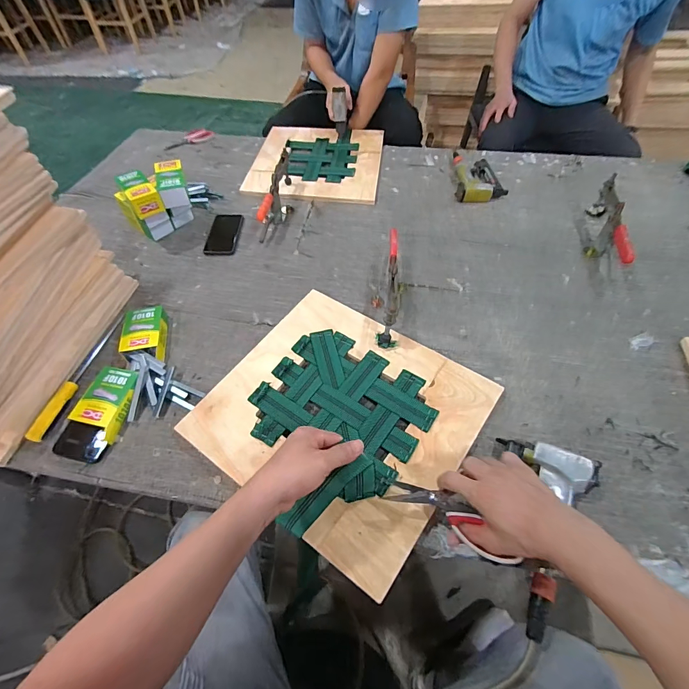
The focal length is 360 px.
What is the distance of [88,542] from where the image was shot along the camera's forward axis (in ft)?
3.21

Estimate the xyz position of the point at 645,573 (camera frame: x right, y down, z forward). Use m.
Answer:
(0.287, 0.219, 0.344)

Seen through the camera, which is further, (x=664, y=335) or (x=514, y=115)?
(x=514, y=115)

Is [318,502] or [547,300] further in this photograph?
[547,300]

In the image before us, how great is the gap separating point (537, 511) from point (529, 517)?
11mm

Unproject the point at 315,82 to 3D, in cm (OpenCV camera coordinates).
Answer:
(-11.0, -98.2, 134.8)

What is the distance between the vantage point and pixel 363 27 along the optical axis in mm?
1160

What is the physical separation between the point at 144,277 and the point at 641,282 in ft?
3.81

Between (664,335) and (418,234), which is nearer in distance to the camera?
(664,335)

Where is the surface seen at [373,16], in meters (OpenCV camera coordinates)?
(0.089, -1.010, 1.114)

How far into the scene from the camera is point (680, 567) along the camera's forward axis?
49.4cm

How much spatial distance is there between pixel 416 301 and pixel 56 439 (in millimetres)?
733

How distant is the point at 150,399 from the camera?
25.24 inches

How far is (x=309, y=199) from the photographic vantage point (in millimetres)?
1045

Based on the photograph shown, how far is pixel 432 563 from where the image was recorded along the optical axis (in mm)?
924

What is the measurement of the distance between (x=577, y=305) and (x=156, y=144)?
1411 millimetres

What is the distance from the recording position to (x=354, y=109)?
1.26 metres

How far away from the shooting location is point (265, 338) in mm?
726

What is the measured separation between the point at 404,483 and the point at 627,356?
52.5 cm

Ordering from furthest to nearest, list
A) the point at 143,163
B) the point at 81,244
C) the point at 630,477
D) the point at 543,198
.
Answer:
the point at 143,163 > the point at 543,198 > the point at 81,244 > the point at 630,477

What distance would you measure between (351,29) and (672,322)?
4.123 ft

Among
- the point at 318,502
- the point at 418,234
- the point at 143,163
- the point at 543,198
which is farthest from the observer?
the point at 143,163

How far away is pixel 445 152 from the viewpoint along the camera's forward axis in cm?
118.8
